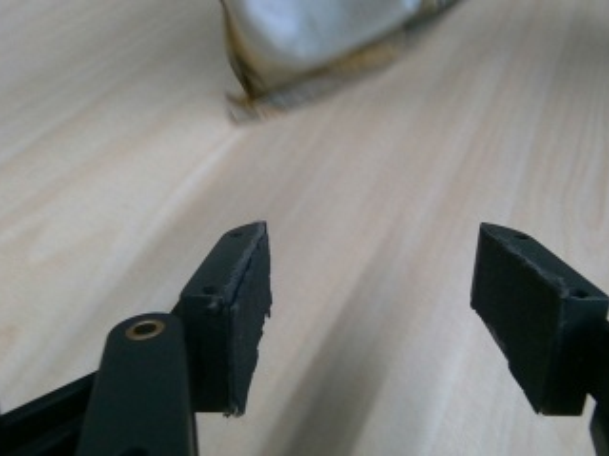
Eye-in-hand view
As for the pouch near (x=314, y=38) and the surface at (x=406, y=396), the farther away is the pouch near (x=314, y=38).
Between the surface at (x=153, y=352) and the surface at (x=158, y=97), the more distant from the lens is the surface at (x=158, y=97).
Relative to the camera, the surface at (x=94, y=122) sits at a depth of 0.182 meters.
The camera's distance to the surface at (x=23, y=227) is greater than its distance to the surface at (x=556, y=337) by 0.087 meters.
